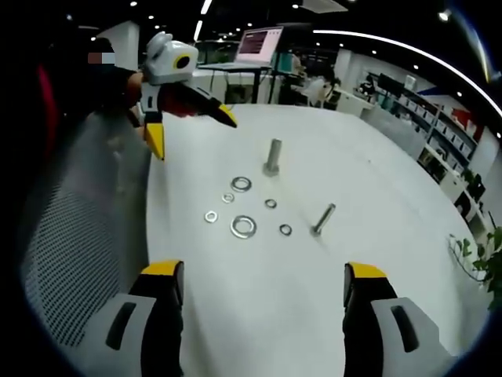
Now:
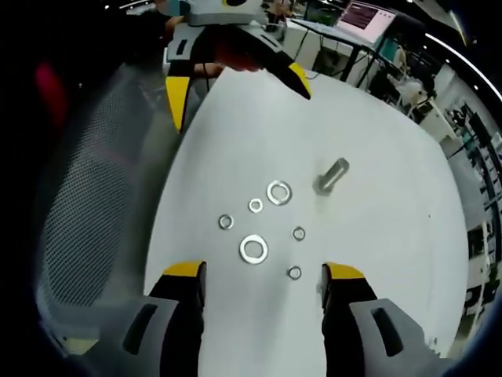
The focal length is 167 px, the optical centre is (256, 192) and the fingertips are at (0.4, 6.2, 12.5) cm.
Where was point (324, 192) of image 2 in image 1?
[274, 172]
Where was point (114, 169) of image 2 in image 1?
[96, 200]
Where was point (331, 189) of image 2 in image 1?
[278, 168]
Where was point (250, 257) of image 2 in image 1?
[243, 233]
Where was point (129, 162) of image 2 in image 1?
[108, 194]
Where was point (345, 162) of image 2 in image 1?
[278, 140]
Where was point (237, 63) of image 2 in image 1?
[181, 111]
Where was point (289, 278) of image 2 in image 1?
[283, 235]
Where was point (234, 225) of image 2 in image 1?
[218, 216]
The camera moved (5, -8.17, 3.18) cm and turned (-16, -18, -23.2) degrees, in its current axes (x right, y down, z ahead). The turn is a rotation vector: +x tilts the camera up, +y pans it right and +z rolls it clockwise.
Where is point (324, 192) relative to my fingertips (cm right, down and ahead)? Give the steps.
In image 1: (274, 172)
Lens distortion: small
Without the rotation = (274, 172) rotated by (16, 18, 23.2) degrees = (352, 141)
Parallax in y = 141 - 192 = -51 px
Pixels from centre = 141 - 192 = -51 px
Depth = (focal length · move down - pixels from centre · move ahead) / parallax = (167 · (-8.17) - (-51) · 3.18) / (-51) = (-1364.39 - (-162.18)) / (-51) = -1202.21 / (-51) = 23.6 cm
Right of the camera ≈ 10.0 cm
Down from the camera ≈ 0.0 cm
Offset = (right, down, depth) - fingertips = (10.0, 0.0, 23.6) - (0.4, 6.2, 12.5) = (9.6, -6.2, 11.1) cm
Is that point where the fingertips would close? no
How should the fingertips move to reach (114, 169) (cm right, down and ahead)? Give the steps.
In image 1: (96, 200)
Lens distortion: large, but it has little effect on this depth
Without the rotation = (96, 200) rotated by (16, 18, 23.2) degrees = (184, 111)
Parallax in x = 184 - 114 = 70 px
Pixels from centre = 184 - 256 = -72 px
Depth = (focal length · move right - pixels from centre · move ahead) / parallax = (167 · 5 - (-72) · 3.18) / 70 = (835 - (-228.96)) / 70 = 1063.96 / 70 = 15.2 cm
Right of the camera ≈ -18.1 cm
Down from the camera ≈ -2.9 cm
Offset = (right, down, depth) - fingertips = (-18.1, -2.9, 15.2) - (0.4, 6.2, 12.5) = (-18.5, -9.1, 2.7) cm
Is that point where the fingertips would close? no
